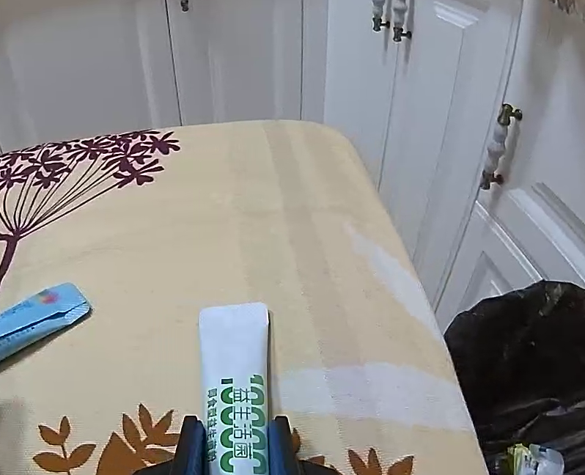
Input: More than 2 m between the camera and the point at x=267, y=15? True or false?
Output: False.
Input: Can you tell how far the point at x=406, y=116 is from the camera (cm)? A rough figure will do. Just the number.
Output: 74
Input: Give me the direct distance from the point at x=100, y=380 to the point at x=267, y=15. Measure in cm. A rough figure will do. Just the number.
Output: 96
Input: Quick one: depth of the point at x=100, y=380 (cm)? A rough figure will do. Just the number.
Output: 13
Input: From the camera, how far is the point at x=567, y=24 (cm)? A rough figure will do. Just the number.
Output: 37
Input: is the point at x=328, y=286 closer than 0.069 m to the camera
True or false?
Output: False.
